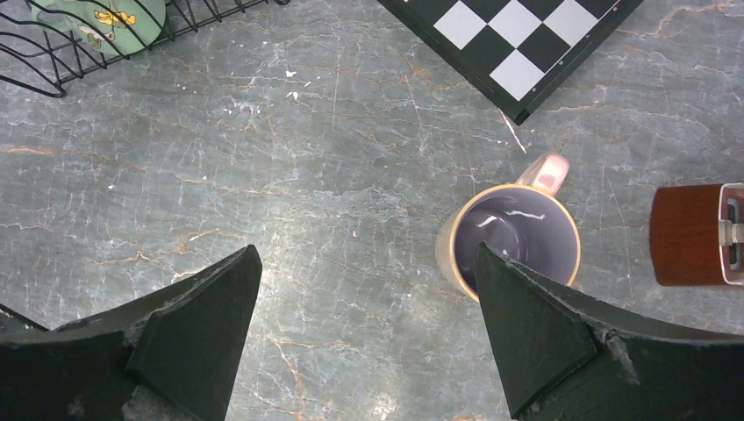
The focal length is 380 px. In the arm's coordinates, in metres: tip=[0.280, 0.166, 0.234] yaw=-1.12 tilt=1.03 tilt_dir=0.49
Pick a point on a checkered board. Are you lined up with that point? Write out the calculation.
Checkered board: pixel (515, 43)
Spot straight below the gripper: (386, 260)
Error right in the picture: about 0.123 m
Error up in the picture: about 0.197 m
Picture right, in the arm's axes = (cos(yaw), sin(yaw)) = (cos(-1.12), sin(-1.12)) = (0.436, -0.900)
Picture up, in the arm's axes = (-sin(yaw), cos(yaw)) = (0.900, 0.436)
Move = error right * picture right + error up * picture up = 0.123 * (0.436, -0.900) + 0.197 * (0.900, 0.436) = (0.231, -0.025) m
Target = tip + move = (0.280, 0.166) + (0.231, -0.025) = (0.511, 0.141) m
Distance to move = sqrt(0.231^2 + (-0.025)^2) = 0.232 m
Lined up (within 0.02 m)? 0.232 >= 0.02, so no
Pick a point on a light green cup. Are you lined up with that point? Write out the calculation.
Light green cup: pixel (96, 17)
Spot straight below the gripper: (386, 260)
Error right in the picture: about -0.261 m
Error up in the picture: about 0.222 m
Picture right, in the arm's axes = (cos(yaw), sin(yaw)) = (cos(-1.12), sin(-1.12)) = (0.436, -0.900)
Picture up, in the arm's axes = (-sin(yaw), cos(yaw)) = (0.900, 0.436)
Move = error right * picture right + error up * picture up = -0.261 * (0.436, -0.900) + 0.222 * (0.900, 0.436) = (0.086, 0.332) m
Target = tip + move = (0.280, 0.166) + (0.086, 0.332) = (0.366, 0.498) m
Distance to move = sqrt(0.086^2 + 0.332^2) = 0.343 m
Lined up (within 0.02 m)? 0.343 >= 0.02, so no
